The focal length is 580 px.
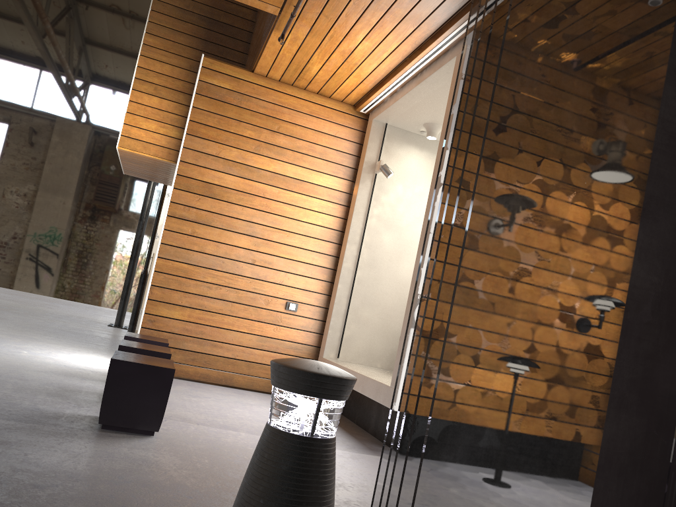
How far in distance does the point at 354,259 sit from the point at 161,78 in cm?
309

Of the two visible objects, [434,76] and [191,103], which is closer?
[434,76]

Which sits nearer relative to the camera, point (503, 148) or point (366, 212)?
point (503, 148)

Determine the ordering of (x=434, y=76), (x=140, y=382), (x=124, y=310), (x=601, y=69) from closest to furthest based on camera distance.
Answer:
(x=601, y=69) → (x=140, y=382) → (x=434, y=76) → (x=124, y=310)

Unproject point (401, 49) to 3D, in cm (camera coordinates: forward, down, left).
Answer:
(467, -186, -50)

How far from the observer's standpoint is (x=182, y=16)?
669 cm

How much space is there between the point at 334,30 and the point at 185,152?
187 cm

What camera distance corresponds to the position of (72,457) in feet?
8.50

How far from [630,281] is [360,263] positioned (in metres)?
4.38

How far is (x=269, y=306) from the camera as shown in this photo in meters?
5.78

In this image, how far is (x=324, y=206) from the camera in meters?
5.96

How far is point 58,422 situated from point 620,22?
10.1ft

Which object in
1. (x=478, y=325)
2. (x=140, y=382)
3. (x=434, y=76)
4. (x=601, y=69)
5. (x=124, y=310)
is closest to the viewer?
(x=478, y=325)

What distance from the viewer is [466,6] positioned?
390cm

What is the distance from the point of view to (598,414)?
1507 millimetres

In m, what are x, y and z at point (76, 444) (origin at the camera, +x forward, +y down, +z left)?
(2.80, 0.78, 1.25)

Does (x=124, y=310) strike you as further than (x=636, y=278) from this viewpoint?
Yes

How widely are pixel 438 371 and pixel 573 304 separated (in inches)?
16.0

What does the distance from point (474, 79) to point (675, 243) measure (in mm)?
704

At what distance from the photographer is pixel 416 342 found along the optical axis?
1.54 meters

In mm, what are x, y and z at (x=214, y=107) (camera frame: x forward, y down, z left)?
(5630, -1683, 1192)

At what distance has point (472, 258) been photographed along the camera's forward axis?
1399mm

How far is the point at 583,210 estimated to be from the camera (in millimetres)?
1496
